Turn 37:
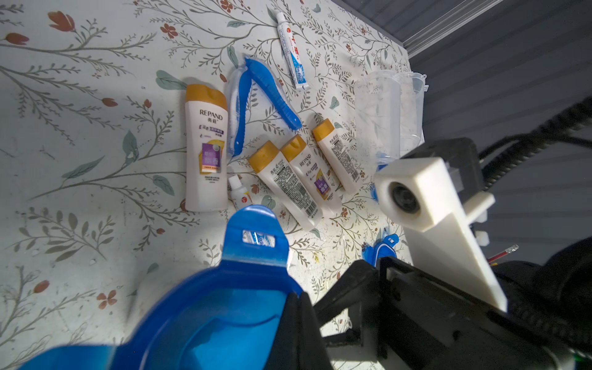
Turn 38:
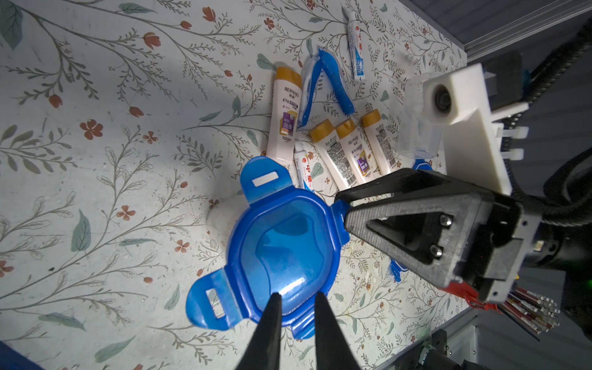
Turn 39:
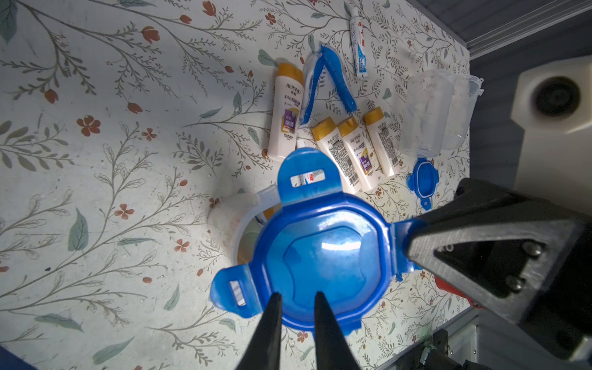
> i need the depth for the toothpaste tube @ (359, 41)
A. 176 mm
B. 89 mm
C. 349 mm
C
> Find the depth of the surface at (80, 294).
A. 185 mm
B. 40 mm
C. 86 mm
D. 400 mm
A
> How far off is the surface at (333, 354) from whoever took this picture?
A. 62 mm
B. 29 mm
A
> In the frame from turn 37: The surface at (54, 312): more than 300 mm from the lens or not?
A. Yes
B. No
B
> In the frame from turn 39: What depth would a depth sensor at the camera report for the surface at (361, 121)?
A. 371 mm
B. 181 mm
A
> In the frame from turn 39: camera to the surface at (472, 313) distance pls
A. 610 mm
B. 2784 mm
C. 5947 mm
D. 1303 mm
A
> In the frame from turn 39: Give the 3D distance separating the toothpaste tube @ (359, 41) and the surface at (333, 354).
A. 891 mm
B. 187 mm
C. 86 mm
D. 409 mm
D
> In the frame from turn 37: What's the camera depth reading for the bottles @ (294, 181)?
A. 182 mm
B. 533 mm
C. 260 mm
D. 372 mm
C
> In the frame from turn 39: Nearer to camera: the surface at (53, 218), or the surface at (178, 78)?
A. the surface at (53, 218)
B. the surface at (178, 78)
A
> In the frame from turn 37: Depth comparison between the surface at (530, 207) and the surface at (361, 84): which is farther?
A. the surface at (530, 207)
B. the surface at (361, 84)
A
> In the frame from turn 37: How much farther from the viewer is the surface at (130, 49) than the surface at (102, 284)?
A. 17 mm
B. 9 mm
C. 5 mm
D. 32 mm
D
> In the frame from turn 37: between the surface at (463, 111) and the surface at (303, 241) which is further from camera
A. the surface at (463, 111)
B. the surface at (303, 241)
A
